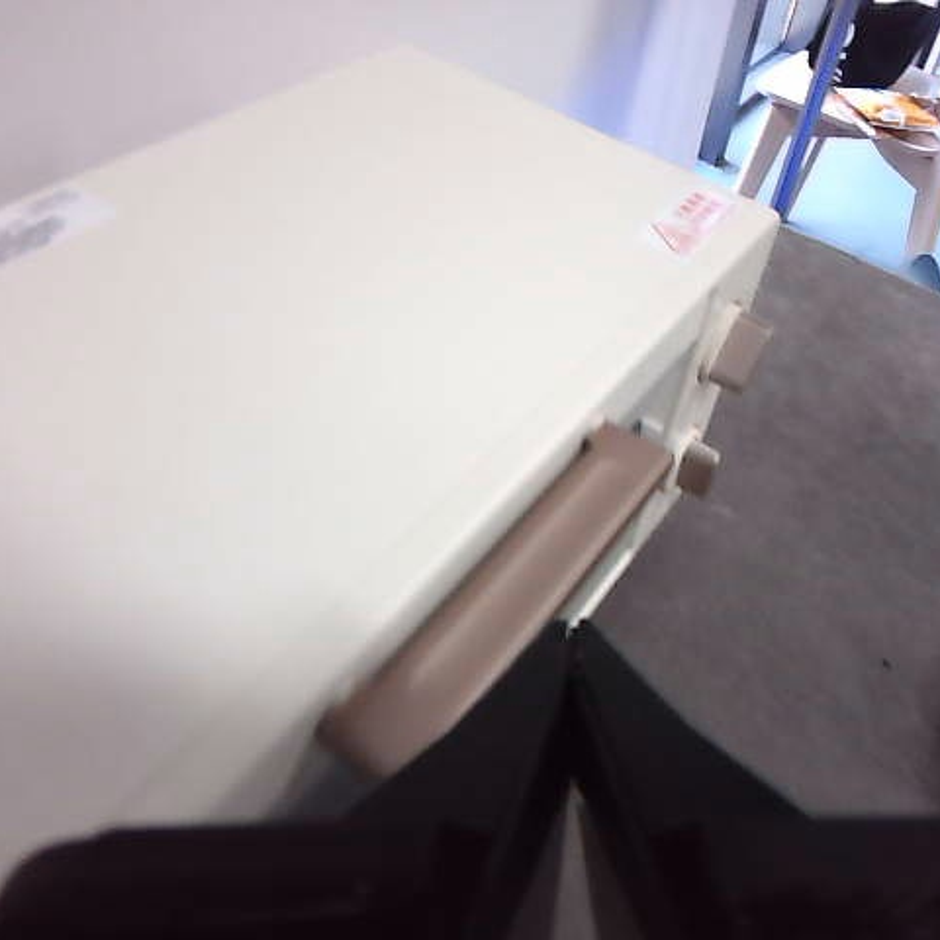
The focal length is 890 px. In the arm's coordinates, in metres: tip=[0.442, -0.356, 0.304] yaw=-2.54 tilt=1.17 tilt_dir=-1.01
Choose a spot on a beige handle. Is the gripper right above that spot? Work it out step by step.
Beige handle: at (504, 610)
Where the gripper would land: (533, 898)
Gap right in the picture ~ -0.010 m
Gap up in the picture ~ 0.076 m
Picture right, in the arm's axes = (cos(yaw), sin(yaw)) = (cos(-2.54), sin(-2.54)) = (-0.824, -0.566)
Picture up, in the arm's axes = (-sin(yaw), cos(yaw)) = (0.566, -0.824)
Move = gap right * picture right + gap up * picture up = -0.010 * (-0.824, -0.566) + 0.076 * (0.566, -0.824) = (0.051, -0.057) m
New position = tip + move = (0.442, -0.356) + (0.051, -0.057) = (0.493, -0.413) m
Distance to move = sqrt(0.051**2 + (-0.057)**2) = 0.076 m
Lined up (within 0.02 m)? 0.076 >= 0.02, so no
